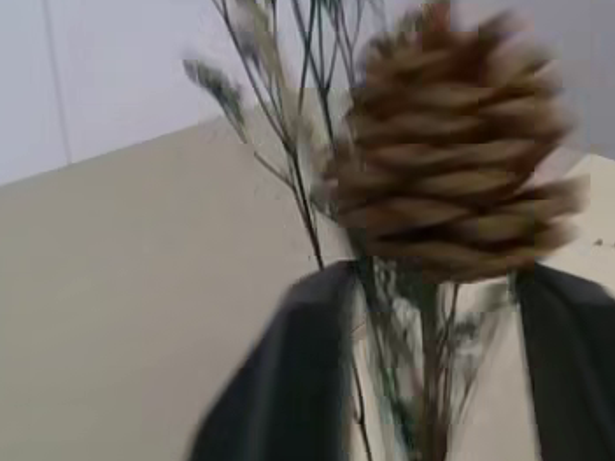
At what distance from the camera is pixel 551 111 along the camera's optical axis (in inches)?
3.49

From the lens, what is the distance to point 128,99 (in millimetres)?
671

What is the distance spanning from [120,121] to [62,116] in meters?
0.06

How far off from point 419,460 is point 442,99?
6.0 centimetres

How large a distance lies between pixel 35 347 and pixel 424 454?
367mm

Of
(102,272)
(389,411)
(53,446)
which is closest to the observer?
(389,411)

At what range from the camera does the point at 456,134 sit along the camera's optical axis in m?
0.09

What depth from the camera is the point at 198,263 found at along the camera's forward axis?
0.52 meters

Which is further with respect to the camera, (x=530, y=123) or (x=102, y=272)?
(x=102, y=272)

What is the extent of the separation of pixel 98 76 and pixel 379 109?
59.8cm

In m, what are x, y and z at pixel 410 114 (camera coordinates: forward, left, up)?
(0.089, -0.013, 0.015)

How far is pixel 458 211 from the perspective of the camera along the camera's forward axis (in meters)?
0.09

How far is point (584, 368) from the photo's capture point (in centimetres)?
7.1

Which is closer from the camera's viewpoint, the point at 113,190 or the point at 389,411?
the point at 389,411

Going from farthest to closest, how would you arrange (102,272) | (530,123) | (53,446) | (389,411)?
(102,272) → (53,446) → (389,411) → (530,123)

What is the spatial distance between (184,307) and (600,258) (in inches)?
12.56

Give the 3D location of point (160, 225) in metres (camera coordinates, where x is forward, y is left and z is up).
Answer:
(0.584, 0.120, 0.004)

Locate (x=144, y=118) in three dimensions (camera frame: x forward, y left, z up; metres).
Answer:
(0.689, 0.157, 0.110)

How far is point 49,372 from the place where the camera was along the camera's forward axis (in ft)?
1.34

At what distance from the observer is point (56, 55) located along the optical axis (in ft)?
2.00

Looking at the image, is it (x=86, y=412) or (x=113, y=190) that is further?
(x=113, y=190)

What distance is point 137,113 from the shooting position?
0.68 meters

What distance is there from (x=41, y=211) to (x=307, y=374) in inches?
22.61
